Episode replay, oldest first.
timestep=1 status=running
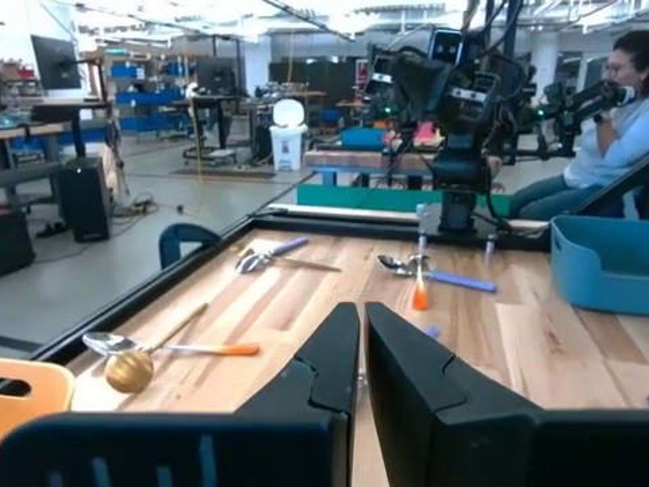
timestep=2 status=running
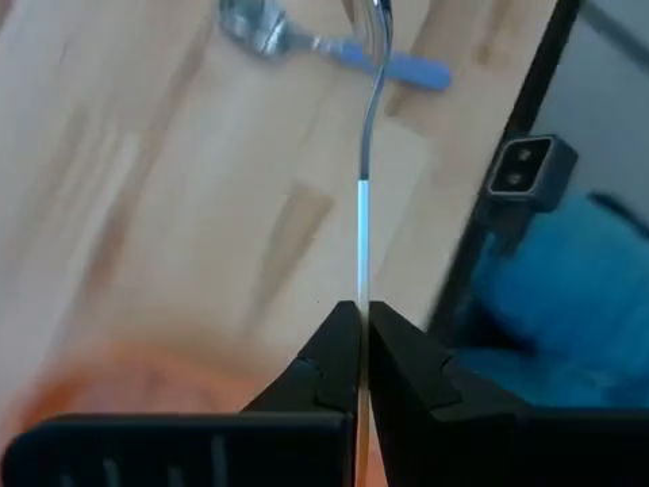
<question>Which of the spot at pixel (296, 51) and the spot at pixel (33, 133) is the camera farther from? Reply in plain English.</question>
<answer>Between the spot at pixel (33, 133) and the spot at pixel (296, 51), the one that lies farther from the camera is the spot at pixel (296, 51).</answer>
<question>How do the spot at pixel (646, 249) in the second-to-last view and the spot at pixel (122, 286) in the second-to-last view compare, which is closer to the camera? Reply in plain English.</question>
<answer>Of the spot at pixel (646, 249) in the second-to-last view and the spot at pixel (122, 286) in the second-to-last view, the shallower in depth is the spot at pixel (646, 249) in the second-to-last view.</answer>
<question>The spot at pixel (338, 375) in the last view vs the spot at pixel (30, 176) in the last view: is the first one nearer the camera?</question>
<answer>Yes</answer>
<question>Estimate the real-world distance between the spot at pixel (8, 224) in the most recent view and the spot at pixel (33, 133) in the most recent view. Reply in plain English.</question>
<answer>The straight-line distance between the spot at pixel (8, 224) in the most recent view and the spot at pixel (33, 133) in the most recent view is 0.05 m.</answer>
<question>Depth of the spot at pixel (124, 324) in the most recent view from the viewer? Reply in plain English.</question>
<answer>The depth of the spot at pixel (124, 324) in the most recent view is 0.26 m.</answer>
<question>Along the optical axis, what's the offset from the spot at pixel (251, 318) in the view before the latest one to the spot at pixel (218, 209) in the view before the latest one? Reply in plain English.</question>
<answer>From the viewpoint, the spot at pixel (218, 209) in the view before the latest one is farther than the spot at pixel (251, 318) in the view before the latest one by approximately 3.71 m.</answer>
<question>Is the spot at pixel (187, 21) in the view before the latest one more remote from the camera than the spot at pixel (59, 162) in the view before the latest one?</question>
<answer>Yes</answer>
